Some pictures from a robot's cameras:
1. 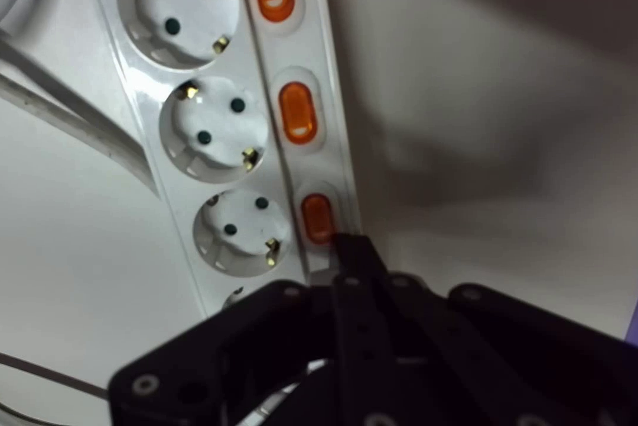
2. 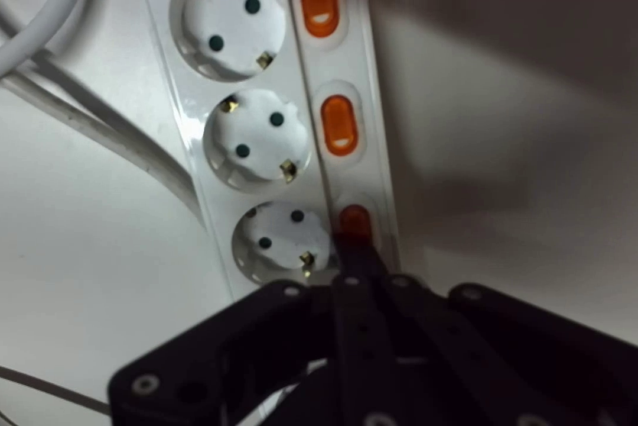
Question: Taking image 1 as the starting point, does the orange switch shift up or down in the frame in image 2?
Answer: Up

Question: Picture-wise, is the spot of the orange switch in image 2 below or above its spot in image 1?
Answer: Above

